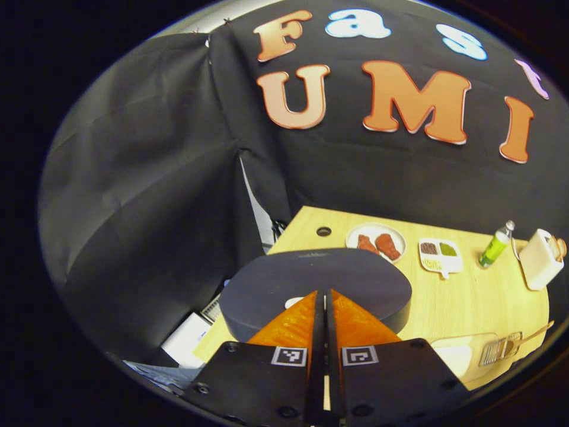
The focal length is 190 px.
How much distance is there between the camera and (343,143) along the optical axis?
62.5 cm

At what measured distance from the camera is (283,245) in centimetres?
70.4

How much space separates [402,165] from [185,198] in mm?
887

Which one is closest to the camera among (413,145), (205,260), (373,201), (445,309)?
(445,309)

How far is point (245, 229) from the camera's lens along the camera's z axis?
3.971 ft

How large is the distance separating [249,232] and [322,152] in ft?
2.594

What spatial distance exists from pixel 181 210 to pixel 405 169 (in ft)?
3.030

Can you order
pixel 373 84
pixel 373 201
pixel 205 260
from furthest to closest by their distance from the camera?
pixel 205 260 → pixel 373 201 → pixel 373 84

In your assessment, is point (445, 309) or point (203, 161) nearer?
point (445, 309)

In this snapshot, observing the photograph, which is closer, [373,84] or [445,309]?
[445,309]

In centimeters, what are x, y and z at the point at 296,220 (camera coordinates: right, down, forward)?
(5.1, 3.4, 83.7)

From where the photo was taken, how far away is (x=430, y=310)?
33.6 centimetres

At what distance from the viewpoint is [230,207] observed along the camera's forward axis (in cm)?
104.1

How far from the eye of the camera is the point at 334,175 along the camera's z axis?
2.400 ft

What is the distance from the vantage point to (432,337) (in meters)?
0.260

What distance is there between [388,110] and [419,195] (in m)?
0.390

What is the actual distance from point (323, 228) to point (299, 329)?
2.288ft

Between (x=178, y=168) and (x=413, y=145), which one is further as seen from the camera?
(x=178, y=168)

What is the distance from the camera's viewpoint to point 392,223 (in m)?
0.712

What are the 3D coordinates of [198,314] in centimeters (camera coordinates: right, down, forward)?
(-55.3, 67.3, 90.8)

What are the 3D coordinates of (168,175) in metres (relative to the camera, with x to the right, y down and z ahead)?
(-0.479, -0.167, 0.650)

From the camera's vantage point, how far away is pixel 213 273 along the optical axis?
3.321 feet

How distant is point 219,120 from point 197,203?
1.491ft
